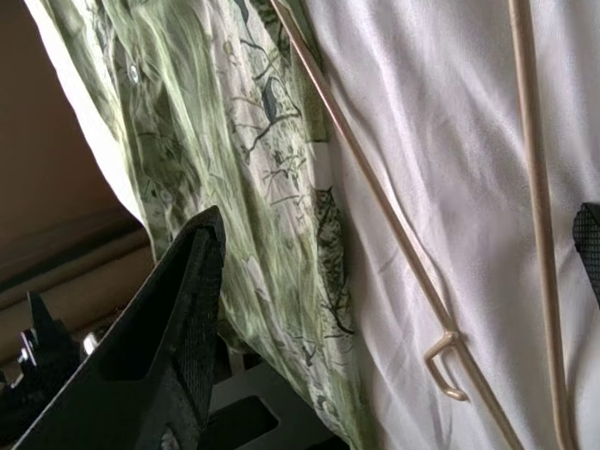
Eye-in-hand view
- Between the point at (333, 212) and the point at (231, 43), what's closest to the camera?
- the point at (333, 212)
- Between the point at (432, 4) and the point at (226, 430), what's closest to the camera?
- the point at (432, 4)
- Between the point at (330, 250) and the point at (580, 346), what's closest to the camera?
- the point at (580, 346)
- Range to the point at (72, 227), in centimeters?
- around 160.6 centimetres
